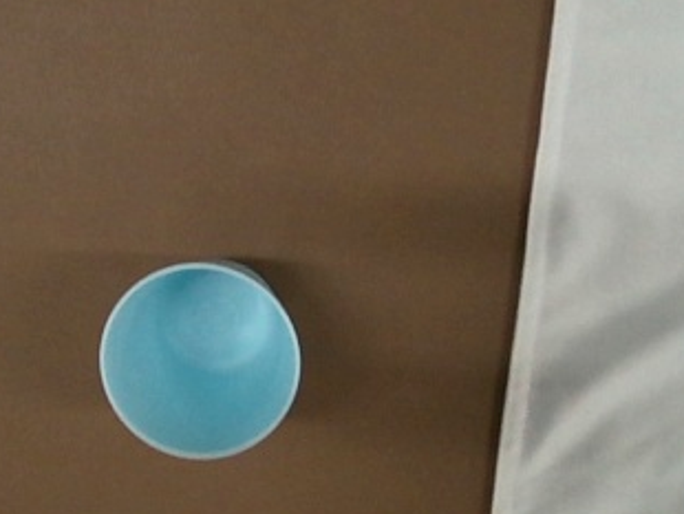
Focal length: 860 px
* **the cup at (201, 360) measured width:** 3.3in
